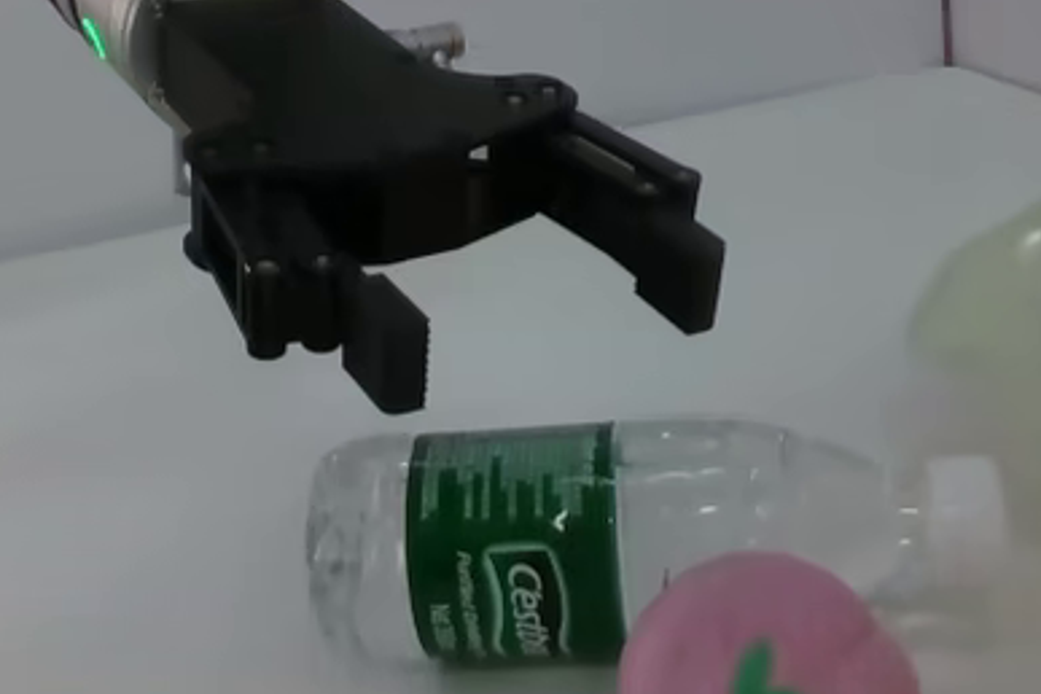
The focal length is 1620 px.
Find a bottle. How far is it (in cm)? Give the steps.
Location: (474, 550)
Endpoints: (307, 559), (1003, 520)
Apparent size = sqrt((1003 - 307)^2 + (559 - 520)^2) = 697 px
Real size ≈ 17.6 cm
Distance = focal length * real size / apparent size = 1620 * 17.6 / 697 = 40.9 cm
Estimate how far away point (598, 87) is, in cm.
89.7
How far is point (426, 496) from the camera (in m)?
0.420
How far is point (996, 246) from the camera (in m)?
0.524
